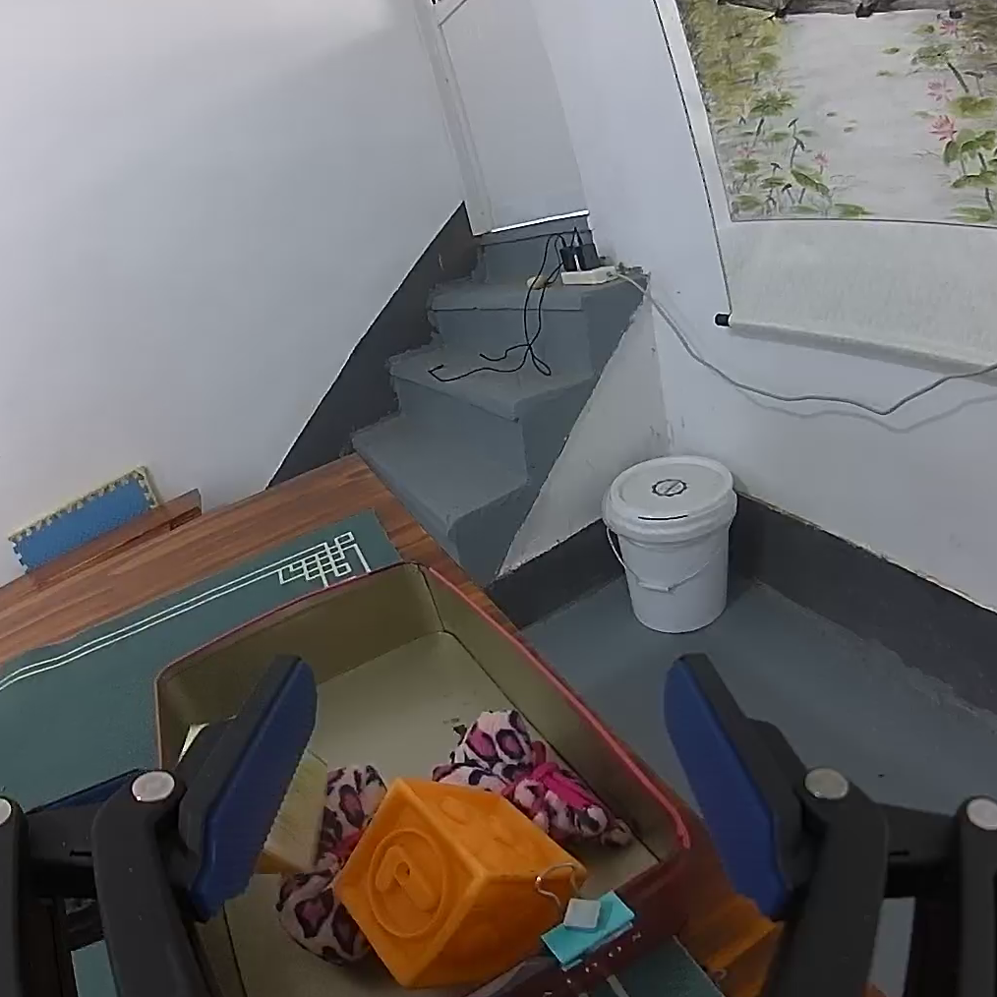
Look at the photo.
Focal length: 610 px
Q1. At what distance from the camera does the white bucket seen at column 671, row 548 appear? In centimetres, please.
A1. ~128.3 centimetres

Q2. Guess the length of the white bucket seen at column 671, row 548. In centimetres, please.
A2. ~43.7 centimetres

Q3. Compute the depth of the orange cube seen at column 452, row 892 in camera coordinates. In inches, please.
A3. ~6.0 inches

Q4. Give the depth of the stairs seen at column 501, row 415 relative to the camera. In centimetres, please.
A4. ~144.0 centimetres

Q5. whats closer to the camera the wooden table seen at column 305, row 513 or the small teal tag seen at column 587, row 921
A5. the small teal tag

